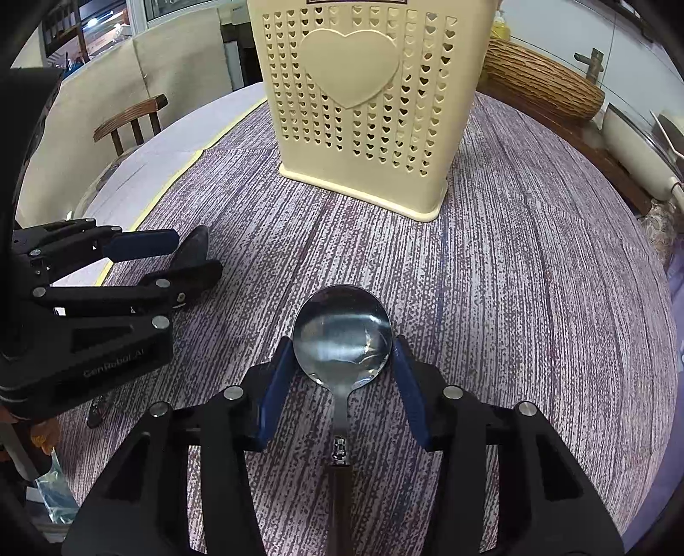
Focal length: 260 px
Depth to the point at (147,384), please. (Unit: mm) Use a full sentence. Measured from the camera, the point at (147,384) is 111 millimeters away.
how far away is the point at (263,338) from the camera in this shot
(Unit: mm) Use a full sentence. The camera sees the point at (263,338) at a depth of 130 millimeters.
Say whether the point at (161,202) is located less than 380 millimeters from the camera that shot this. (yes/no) Yes.
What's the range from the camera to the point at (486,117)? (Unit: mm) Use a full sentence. The point at (486,117) lies at roughly 297 millimeters from the camera.
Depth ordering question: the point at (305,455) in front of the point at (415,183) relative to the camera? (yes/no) Yes.
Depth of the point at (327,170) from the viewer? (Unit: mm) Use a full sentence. Seen from the camera, the point at (327,170) lies at a depth of 180 millimeters.
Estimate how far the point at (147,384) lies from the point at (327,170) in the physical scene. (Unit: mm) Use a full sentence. Measured point to point, the point at (327,170) and the point at (147,384) are 186 millimeters apart.
